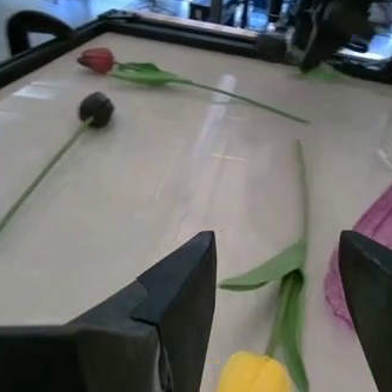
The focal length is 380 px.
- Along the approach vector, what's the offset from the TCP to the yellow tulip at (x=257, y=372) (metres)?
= 0.052
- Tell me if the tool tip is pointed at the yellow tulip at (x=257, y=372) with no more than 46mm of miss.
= no
